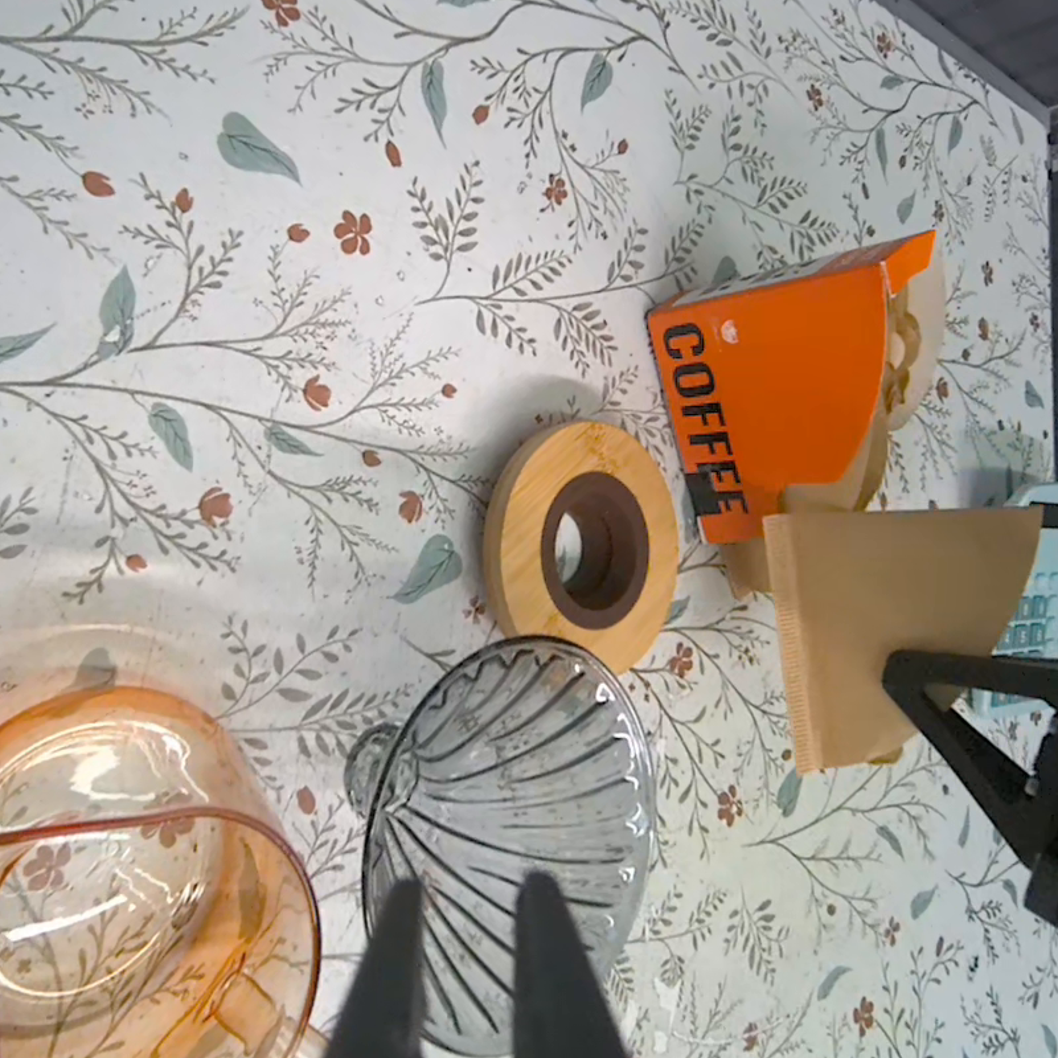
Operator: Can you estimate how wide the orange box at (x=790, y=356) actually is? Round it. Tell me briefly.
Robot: The true width of the orange box at (x=790, y=356) is 11 centimetres.
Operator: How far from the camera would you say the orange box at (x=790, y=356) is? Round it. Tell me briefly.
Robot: The depth of the orange box at (x=790, y=356) is 38 centimetres.
